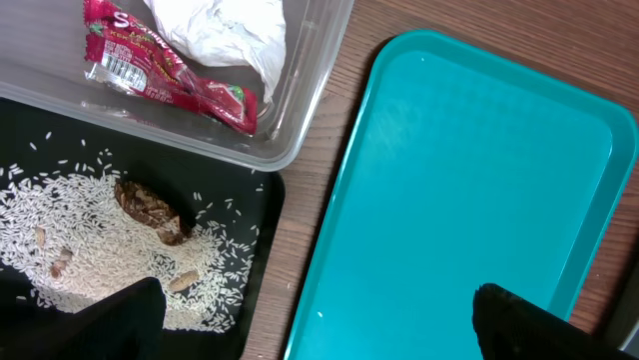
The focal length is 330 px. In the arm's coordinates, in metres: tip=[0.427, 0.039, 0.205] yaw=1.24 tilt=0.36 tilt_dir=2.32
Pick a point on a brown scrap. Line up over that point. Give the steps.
Brown scrap: pixel (150, 209)
Where the gripper would land: (280, 186)
Offset right in the image ≈ -0.105 m
Offset up in the image ≈ -0.015 m
Image right, in the arm's axes = (cos(yaw), sin(yaw)) = (cos(1.24), sin(1.24)) = (0.325, 0.946)
Image up, in the arm's axes = (-sin(yaw), cos(yaw)) = (-0.946, 0.325)
Move = offset right × image right + offset up × image up = -0.105 × (0.325, 0.946) + (-0.015) × (-0.946, 0.325) = (-0.020, -0.104) m
Goal = tip + move = (0.427, 0.039) + (-0.020, -0.104) = (0.407, -0.065) m
Distance to move = √((-0.020)² + (-0.104)²) = 0.106 m
Lined up before the move (within 0.02 m)? 0.106 ≥ 0.02, so no
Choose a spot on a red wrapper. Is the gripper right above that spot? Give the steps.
Red wrapper: pixel (171, 74)
Where the gripper would land: (280, 186)
Offset right in the image ≈ -0.079 m
Offset up in the image ≈ 0.088 m
Image right, in the arm's axes = (cos(yaw), sin(yaw)) = (cos(1.24), sin(1.24)) = (0.325, 0.946)
Image up, in the arm's axes = (-sin(yaw), cos(yaw)) = (-0.946, 0.325)
Move = offset right × image right + offset up × image up = -0.079 × (0.325, 0.946) + 0.088 × (-0.946, 0.325) = (-0.109, -0.046) m
Goal = tip + move = (0.427, 0.039) + (-0.109, -0.046) = (0.318, -0.007) m
Distance to move = √((-0.109)² + (-0.046)²) = 0.118 m
Lined up (within 0.02 m)? 0.118 ≥ 0.02, so no
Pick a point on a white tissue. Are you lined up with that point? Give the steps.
White tissue: pixel (230, 29)
Where the gripper would land: (280, 186)
Offset right in the image ≈ -0.038 m
Offset up in the image ≈ 0.123 m
Image right, in the arm's axes = (cos(yaw), sin(yaw)) = (cos(1.24), sin(1.24)) = (0.325, 0.946)
Image up, in the arm's axes = (-sin(yaw), cos(yaw)) = (-0.946, 0.325)
Move = offset right × image right + offset up × image up = -0.038 × (0.325, 0.946) + 0.123 × (-0.946, 0.325) = (-0.129, 0.004) m
Goal = tip + move = (0.427, 0.039) + (-0.129, 0.004) = (0.298, 0.043) m
Distance to move = √((-0.129)² + 0.004²) = 0.129 m
Lined up (within 0.02 m)? 0.129 ≥ 0.02, so no
